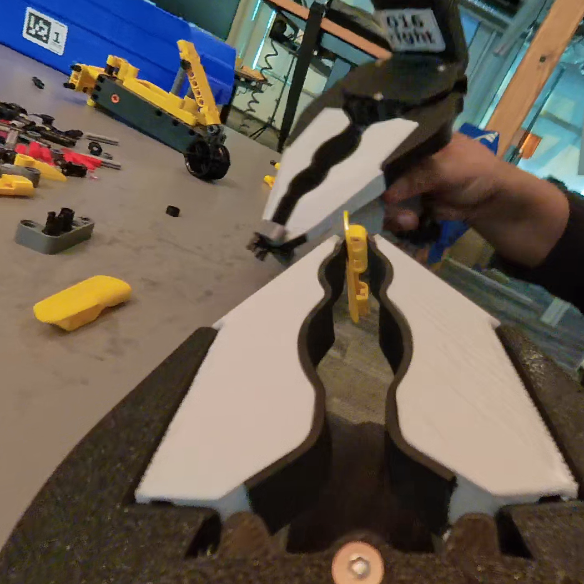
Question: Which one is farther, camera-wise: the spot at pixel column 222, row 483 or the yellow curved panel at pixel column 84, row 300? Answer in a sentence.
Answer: For the spot at pixel column 222, row 483 versus the yellow curved panel at pixel column 84, row 300, the deeper object is the yellow curved panel at pixel column 84, row 300.

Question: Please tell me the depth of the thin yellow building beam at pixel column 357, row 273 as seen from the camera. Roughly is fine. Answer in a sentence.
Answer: From the viewpoint of this photo, the thin yellow building beam at pixel column 357, row 273 is 14 centimeters away.

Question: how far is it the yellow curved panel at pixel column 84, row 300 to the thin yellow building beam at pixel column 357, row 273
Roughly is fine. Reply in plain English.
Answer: Straight-line distance, the yellow curved panel at pixel column 84, row 300 to the thin yellow building beam at pixel column 357, row 273: 9 centimeters.

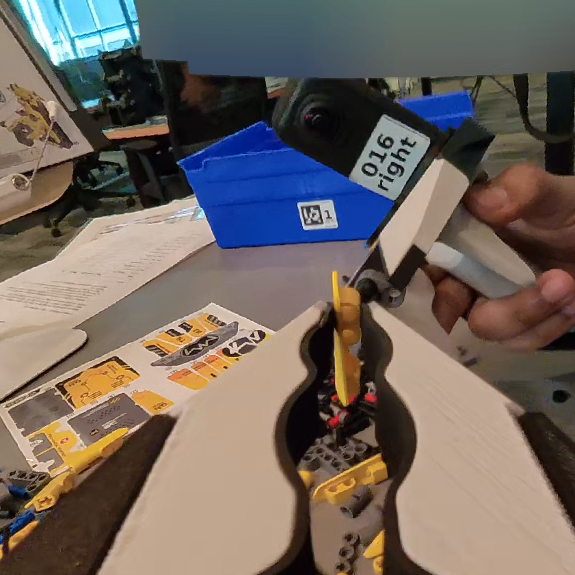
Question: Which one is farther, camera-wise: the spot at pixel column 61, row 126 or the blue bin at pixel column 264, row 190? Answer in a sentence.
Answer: For the spot at pixel column 61, row 126 versus the blue bin at pixel column 264, row 190, the deeper object is the blue bin at pixel column 264, row 190.

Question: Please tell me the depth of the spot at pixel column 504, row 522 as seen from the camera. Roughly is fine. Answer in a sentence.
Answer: From the viewpoint of this photo, the spot at pixel column 504, row 522 is 7 centimeters away.

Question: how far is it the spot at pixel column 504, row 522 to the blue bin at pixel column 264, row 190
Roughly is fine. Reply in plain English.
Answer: Straight-line distance, the spot at pixel column 504, row 522 to the blue bin at pixel column 264, row 190: 55 centimeters.

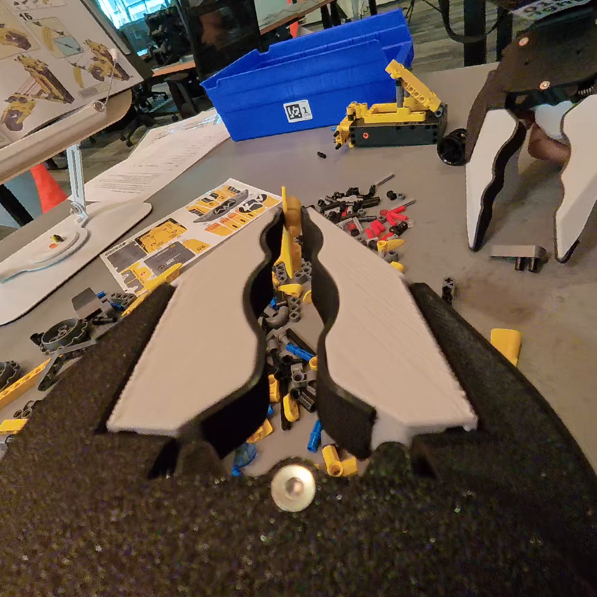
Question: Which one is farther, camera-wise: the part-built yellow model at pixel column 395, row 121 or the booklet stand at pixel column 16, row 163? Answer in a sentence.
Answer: For the part-built yellow model at pixel column 395, row 121 versus the booklet stand at pixel column 16, row 163, the deeper object is the part-built yellow model.

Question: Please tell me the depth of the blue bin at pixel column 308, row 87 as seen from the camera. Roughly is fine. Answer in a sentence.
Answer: From the viewpoint of this photo, the blue bin at pixel column 308, row 87 is 50 centimeters away.

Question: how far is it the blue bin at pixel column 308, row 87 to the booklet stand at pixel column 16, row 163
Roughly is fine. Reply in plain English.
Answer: Straight-line distance, the blue bin at pixel column 308, row 87 to the booklet stand at pixel column 16, row 163: 37 centimeters.

